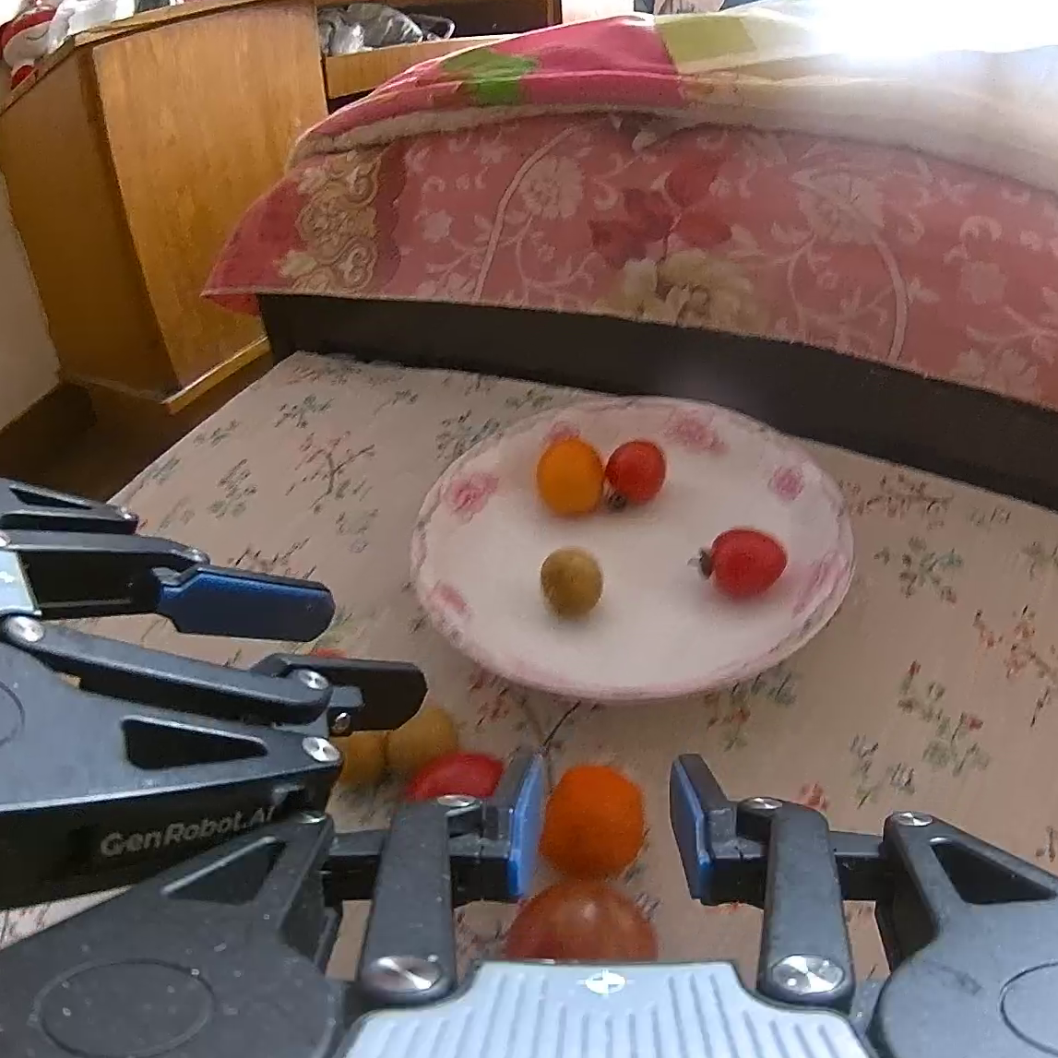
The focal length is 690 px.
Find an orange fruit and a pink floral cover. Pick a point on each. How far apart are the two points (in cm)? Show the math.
Orange fruit: at (569, 470), depth ≈ 30.4 cm
Pink floral cover: at (948, 271), depth ≈ 27.9 cm
Offset in the image plane ≈ 21.3 cm
Depth offset = 30.4 − 27.9 = 2.5 cm
Straight-line distance = √(offset in the image plane² + depth offset²) = √(21.3² + 2.5²) = 21.4 cm
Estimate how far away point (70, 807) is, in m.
0.064
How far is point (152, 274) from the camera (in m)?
0.626
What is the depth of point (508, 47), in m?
0.320
